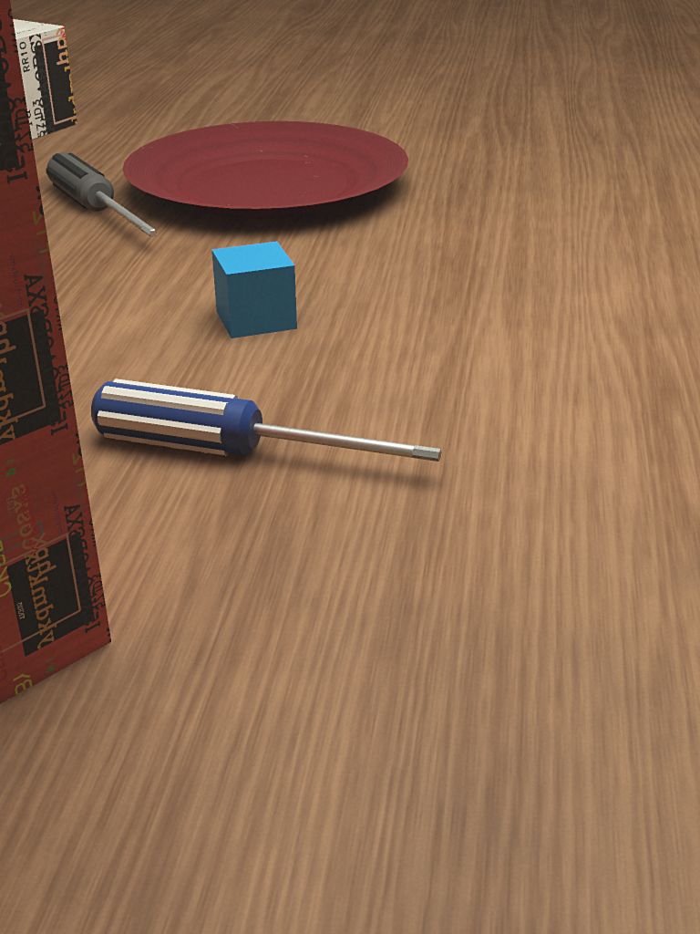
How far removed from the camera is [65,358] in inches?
11.73

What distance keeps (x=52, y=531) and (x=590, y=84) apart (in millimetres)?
742

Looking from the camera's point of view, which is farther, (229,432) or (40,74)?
(40,74)

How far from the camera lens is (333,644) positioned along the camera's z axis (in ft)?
1.15

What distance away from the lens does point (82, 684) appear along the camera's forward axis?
13.20 inches

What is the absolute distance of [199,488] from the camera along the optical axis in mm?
424

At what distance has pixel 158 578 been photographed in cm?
37.8

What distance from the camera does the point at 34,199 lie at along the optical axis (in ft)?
0.90

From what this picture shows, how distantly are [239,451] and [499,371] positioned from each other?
0.13 m

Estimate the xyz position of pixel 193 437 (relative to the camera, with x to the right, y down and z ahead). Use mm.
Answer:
(-59, -11, 433)

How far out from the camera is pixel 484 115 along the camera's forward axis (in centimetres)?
84.8

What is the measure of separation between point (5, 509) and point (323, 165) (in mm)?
486

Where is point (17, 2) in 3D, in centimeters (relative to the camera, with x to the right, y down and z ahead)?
(-36.4, -50.8, 124.9)

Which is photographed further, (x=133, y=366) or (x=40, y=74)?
(x=40, y=74)

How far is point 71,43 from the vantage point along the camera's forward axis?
107.1 cm

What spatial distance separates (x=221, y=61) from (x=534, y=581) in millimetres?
761

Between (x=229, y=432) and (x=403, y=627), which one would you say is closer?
(x=403, y=627)

